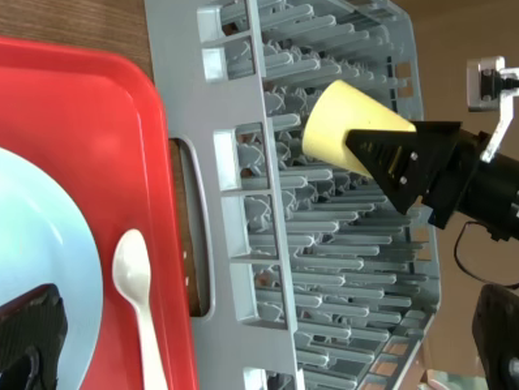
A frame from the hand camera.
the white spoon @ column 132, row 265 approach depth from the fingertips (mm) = 165
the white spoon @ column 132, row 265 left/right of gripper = left
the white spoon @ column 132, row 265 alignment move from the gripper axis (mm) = left 101, down 131
